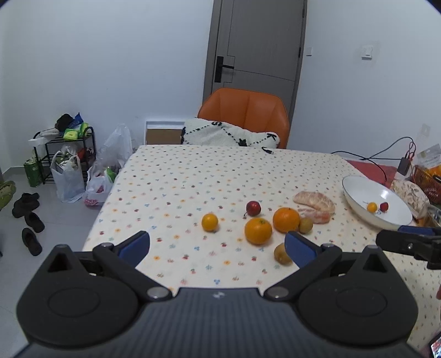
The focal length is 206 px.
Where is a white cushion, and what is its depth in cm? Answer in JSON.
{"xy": [228, 134], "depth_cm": 96.7}
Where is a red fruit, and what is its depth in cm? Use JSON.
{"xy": [253, 208], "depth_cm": 33.3}
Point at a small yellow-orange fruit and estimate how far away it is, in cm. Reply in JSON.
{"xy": [209, 222], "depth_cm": 29.2}
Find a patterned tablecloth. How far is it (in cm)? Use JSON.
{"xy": [193, 176], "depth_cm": 44.1}
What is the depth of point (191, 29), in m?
1.351
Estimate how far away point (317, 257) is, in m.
0.081
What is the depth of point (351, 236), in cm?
30.7
